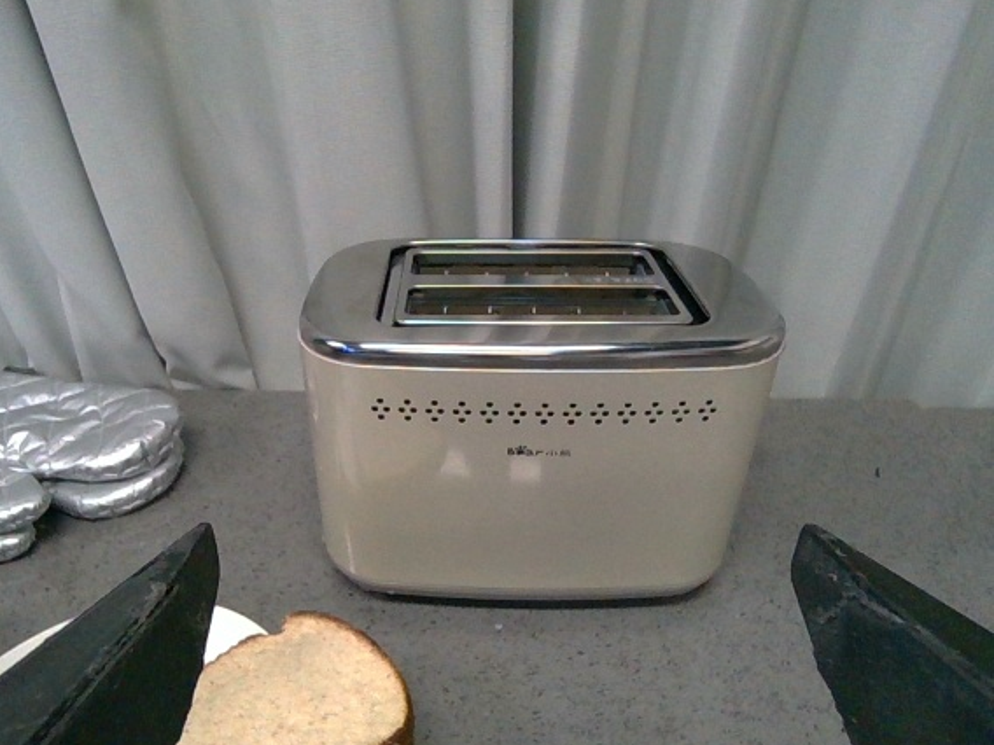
State the lateral offset of the toaster at (539, 466) with respect to the gripper tips.
A: 4.4 cm to the right
B: 4.4 cm to the left
Answer: A
How far ahead, along the approach direction, is the toaster at (539, 466) from the gripper fingers?
A: 21.1 cm
B: 10.7 cm
Answer: A
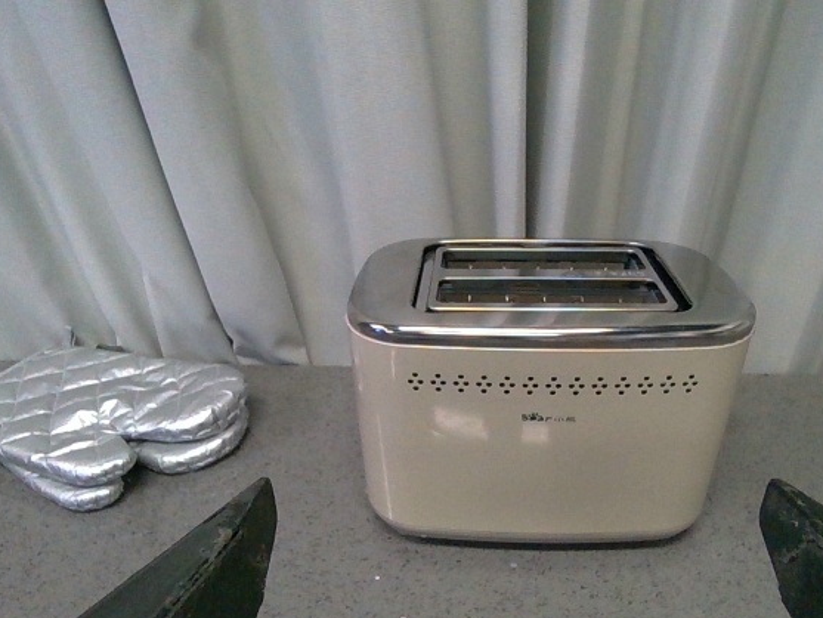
State the lateral offset of the toaster at (554, 430) with respect to the gripper tips.
A: 4.9 cm to the left
B: 4.9 cm to the right
Answer: B
How far ahead, along the approach direction, is the toaster at (554, 430) from the gripper fingers?
A: 9.9 cm
B: 45.2 cm
C: 21.2 cm
D: 4.7 cm
Answer: C
